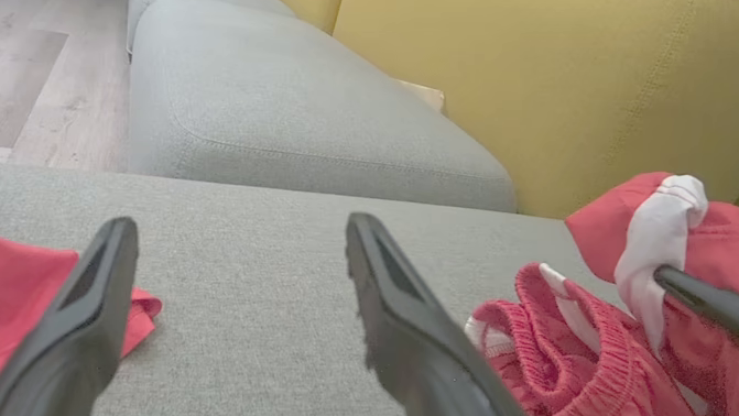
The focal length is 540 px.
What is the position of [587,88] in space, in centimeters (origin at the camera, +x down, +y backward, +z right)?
(-17.6, -86.6, 31.0)

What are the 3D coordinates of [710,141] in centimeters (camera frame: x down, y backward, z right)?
(-9.7, -87.7, 47.5)

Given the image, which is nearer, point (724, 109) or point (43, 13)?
point (724, 109)

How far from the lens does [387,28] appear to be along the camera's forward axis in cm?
142.2

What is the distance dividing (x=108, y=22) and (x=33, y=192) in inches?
98.38

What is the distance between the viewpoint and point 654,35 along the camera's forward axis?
80.4 centimetres

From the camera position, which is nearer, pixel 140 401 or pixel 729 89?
pixel 140 401

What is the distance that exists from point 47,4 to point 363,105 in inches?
95.51

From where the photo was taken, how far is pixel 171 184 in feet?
1.477

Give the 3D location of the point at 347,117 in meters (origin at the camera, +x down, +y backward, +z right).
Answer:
(-0.137, -0.817, -0.034)

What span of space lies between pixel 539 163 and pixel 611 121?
0.405 feet

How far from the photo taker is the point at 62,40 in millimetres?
1955

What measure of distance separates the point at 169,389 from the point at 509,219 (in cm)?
43.6

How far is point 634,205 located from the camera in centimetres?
31.0

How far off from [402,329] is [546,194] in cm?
87.7

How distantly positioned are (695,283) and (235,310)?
0.230m

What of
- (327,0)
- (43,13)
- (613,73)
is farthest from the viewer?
(43,13)

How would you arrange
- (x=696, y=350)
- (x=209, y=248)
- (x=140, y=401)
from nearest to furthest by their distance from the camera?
(x=140, y=401) < (x=696, y=350) < (x=209, y=248)

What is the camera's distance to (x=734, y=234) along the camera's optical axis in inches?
11.62

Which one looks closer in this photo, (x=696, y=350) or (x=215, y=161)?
(x=696, y=350)

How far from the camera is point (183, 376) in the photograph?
0.844 feet

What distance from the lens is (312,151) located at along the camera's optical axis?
72.5 cm

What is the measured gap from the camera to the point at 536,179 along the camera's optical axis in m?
0.928
